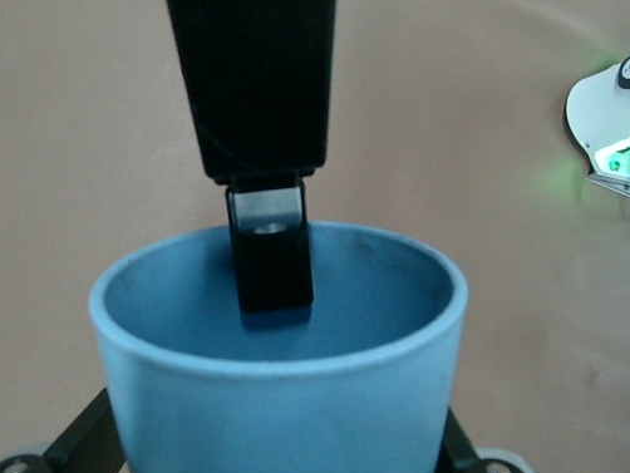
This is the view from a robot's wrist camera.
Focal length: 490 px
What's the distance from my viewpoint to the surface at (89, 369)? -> Somewhere near 0.509 meters.
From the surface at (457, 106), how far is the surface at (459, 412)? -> My estimate is 0.406 meters.
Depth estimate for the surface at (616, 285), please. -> 0.673 meters or so.
